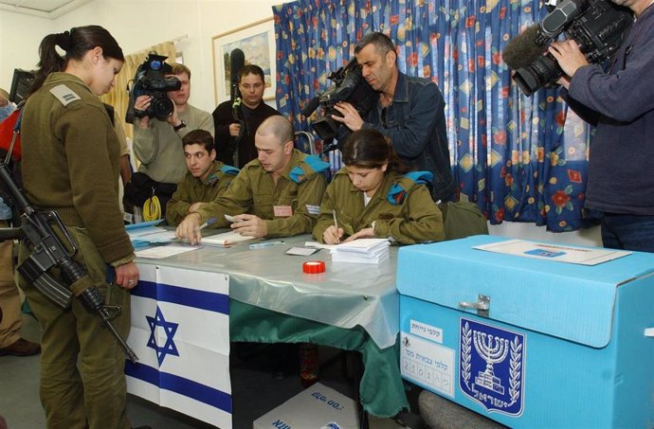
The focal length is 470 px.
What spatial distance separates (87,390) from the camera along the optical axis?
1.37m

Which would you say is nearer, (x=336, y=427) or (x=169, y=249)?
(x=336, y=427)

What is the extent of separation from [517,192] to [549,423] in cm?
173

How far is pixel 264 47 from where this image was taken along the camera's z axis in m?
3.50

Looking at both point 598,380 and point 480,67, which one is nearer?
point 598,380

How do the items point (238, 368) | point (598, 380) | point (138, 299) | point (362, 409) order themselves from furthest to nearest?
point (238, 368) → point (138, 299) → point (362, 409) → point (598, 380)

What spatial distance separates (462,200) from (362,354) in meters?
1.57

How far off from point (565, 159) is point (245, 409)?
1.82 meters

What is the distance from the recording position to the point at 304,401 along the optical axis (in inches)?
61.6

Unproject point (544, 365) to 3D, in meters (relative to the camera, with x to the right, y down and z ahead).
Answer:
(0.38, 0.26, 0.81)

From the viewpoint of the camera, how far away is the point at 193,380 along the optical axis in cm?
136

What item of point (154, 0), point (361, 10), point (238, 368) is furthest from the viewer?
point (154, 0)

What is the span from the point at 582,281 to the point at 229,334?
90 centimetres

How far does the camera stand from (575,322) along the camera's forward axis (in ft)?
2.45

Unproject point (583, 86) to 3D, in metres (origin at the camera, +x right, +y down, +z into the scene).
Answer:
(0.64, -0.32, 1.16)

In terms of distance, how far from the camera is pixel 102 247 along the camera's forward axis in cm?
130

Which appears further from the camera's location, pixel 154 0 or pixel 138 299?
pixel 154 0

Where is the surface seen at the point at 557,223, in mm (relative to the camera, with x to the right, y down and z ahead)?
(1095, 40, 2207)

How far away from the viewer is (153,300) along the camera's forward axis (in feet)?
4.78

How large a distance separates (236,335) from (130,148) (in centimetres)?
336

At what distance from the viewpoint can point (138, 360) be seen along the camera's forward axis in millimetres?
1504

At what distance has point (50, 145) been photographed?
1.26 metres

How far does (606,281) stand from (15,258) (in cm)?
299
